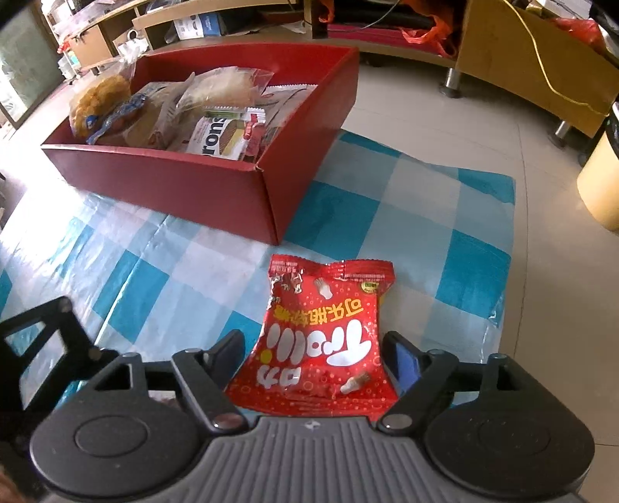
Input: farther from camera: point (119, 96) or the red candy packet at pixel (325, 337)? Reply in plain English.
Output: That's point (119, 96).
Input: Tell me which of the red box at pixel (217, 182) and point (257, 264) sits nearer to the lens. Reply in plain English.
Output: The red box at pixel (217, 182), I think.
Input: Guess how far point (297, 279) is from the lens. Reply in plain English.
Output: Estimated at 14.5 centimeters.
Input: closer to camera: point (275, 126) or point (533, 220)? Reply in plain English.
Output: It looks like point (275, 126) is nearer.
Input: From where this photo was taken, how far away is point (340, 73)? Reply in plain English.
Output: About 17.8 centimeters from the camera.
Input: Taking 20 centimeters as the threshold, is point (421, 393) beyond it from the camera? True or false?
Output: False.
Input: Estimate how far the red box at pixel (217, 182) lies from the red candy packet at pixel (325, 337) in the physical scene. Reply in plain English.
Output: About 9.6 centimeters.
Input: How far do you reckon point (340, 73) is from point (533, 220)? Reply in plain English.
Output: Estimated: 55.1 centimeters.
